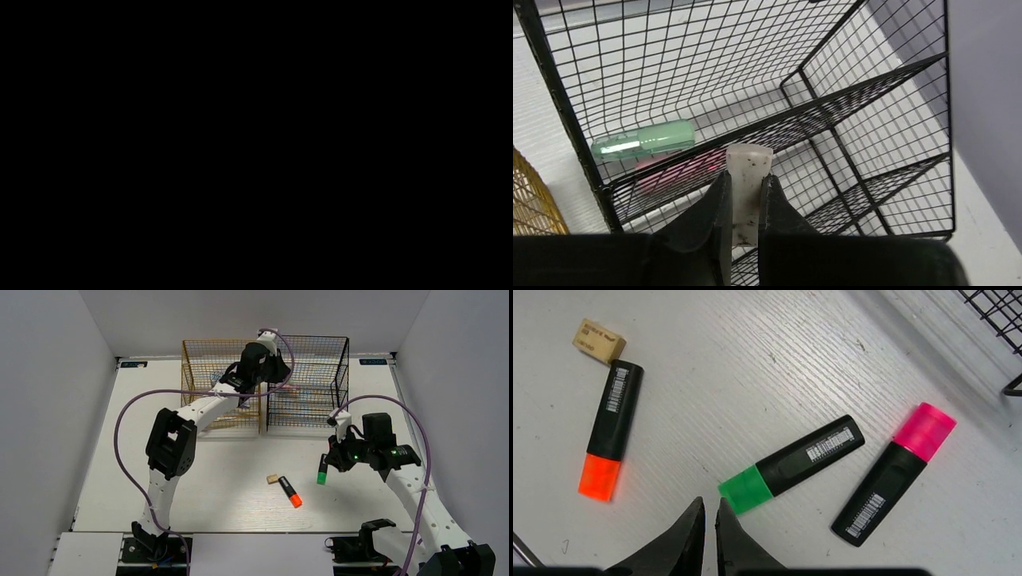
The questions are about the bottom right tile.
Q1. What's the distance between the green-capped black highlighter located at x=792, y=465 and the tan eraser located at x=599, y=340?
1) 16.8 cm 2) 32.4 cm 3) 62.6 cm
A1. 1

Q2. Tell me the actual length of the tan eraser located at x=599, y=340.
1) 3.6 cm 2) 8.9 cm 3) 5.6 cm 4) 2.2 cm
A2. 1

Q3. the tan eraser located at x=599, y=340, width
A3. 2.3 cm.

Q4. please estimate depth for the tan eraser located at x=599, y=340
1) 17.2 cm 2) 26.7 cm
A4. 2

